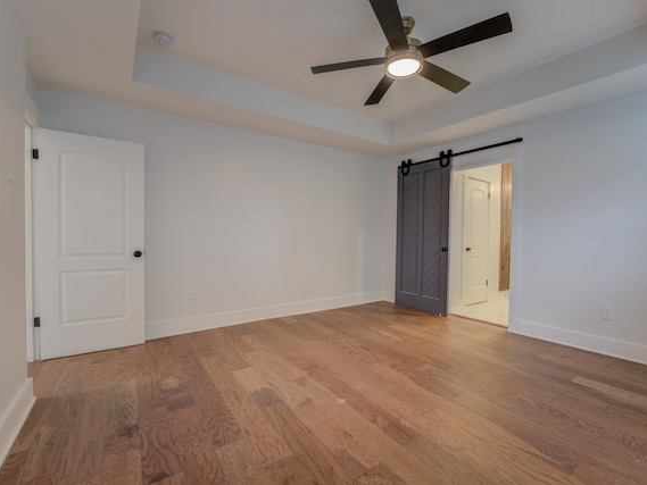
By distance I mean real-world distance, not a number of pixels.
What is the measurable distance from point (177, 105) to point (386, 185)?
329 cm

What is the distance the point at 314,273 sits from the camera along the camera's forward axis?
175 inches

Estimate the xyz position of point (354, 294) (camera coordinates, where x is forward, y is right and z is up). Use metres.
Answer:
(4.85, 0.49, -0.83)

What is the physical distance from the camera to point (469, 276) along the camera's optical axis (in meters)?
4.75

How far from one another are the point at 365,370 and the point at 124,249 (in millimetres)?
2521

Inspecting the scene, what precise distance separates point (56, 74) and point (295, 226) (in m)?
2.73

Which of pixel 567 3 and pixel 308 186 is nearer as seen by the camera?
pixel 567 3

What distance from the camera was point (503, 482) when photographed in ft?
4.56

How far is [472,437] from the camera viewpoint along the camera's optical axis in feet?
5.55

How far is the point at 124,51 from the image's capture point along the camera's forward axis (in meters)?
2.21

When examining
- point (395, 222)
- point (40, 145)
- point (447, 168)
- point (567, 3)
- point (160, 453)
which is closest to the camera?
point (160, 453)

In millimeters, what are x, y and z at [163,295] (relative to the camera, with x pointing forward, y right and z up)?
(3318, -1738, -580)

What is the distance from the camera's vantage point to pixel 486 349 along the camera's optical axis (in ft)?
9.86

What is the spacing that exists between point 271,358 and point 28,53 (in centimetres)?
296

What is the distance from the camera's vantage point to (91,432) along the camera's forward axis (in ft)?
5.65

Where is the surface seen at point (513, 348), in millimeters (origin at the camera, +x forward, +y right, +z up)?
(3041, 1893, -1054)

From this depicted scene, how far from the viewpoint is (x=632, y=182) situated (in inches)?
108

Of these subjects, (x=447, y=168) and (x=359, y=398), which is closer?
(x=359, y=398)

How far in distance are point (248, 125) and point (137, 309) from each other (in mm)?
2315

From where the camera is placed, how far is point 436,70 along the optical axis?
7.65 ft

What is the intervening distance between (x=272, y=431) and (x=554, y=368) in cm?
239

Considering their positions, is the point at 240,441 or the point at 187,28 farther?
the point at 187,28

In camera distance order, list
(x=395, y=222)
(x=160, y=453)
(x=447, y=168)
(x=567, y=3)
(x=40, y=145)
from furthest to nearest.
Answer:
(x=395, y=222) → (x=447, y=168) → (x=40, y=145) → (x=567, y=3) → (x=160, y=453)
